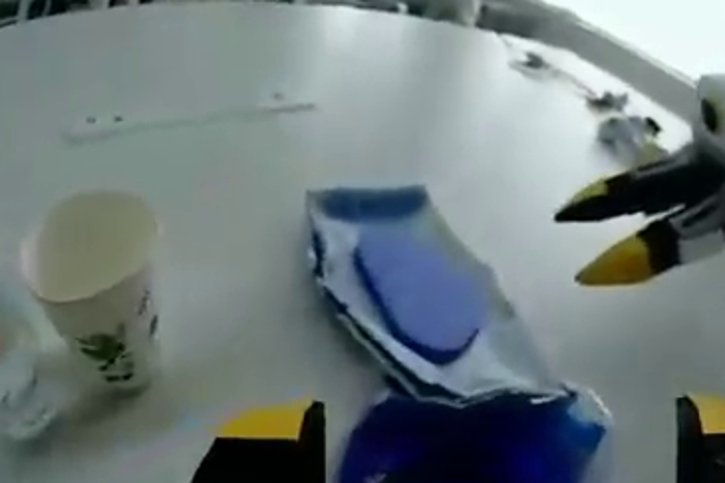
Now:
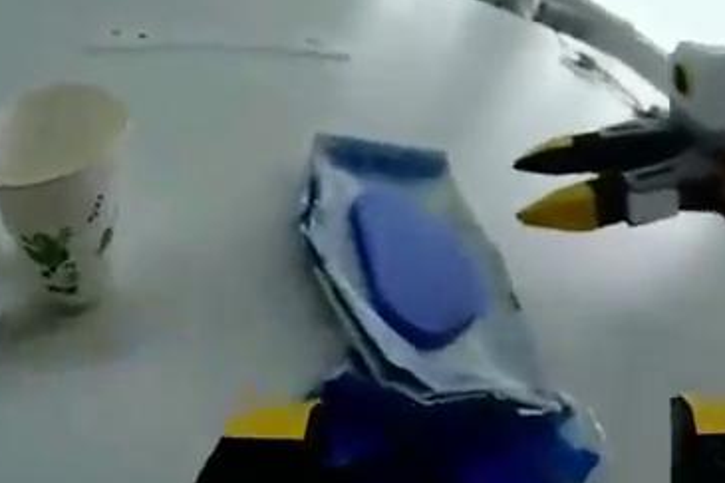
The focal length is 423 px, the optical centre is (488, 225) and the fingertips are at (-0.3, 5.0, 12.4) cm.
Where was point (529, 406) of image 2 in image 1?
[539, 396]
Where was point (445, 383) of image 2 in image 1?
[469, 389]
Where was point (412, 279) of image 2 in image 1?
[420, 307]
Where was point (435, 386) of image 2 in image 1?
[464, 393]
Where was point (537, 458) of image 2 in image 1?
[552, 437]
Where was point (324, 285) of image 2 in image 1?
[350, 327]
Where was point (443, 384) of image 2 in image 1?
[469, 390]
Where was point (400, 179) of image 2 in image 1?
[390, 218]
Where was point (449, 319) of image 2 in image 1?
[459, 335]
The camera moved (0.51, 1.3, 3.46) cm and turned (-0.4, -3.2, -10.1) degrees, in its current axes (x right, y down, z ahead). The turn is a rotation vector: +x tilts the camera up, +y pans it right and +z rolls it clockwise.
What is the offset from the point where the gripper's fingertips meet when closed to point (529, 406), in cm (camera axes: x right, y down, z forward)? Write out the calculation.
In image 1: (539, 396)
Lens distortion: small
With the camera's turn undone = (539, 396) rotated by (0.4, 3.2, 10.1) degrees = (532, 402)
Shift in y = 402 - 406 = -4 px, too small to triangulate
Depth ≈ 16.7 cm
Right of the camera ≈ 1.7 cm
Down from the camera ≈ 7.7 cm
Offset = (right, down, depth) - fingertips = (1.7, 7.7, 16.7) - (-0.3, 5.0, 12.4) = (2.0, 2.7, 4.3) cm
Is that point where the fingertips would close? no
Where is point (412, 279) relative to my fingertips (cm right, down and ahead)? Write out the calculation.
In image 1: (420, 307)
Lens distortion: small
With the camera's turn undone = (420, 307) rotated by (0.4, 3.2, 10.1) degrees = (431, 292)
Shift in x = 431 - 412 = 19 px
Pixels from centre = 431 - 488 = -57 px
Depth = (focal length · move right - pixels from centre · move ahead) / shift = (423 · 0.51 - (-57) · 3.46) / 19 = (215.73 - (-197.22)) / 19 = 412.95 / 19 = 21.7 cm
Right of the camera = (x - centre x) · depth / focal length = (412 - 488) · 21.7 / 423 = -3.9 cm
Down from the camera = (y - centre y) · depth / focal length = (279 - 225) · 21.7 / 423 = 2.8 cm
Offset = (right, down, depth) - fingertips = (-3.9, 2.8, 21.7) - (-0.3, 5.0, 12.4) = (-3.6, -2.2, 9.3) cm
Is that point where the fingertips would close? no
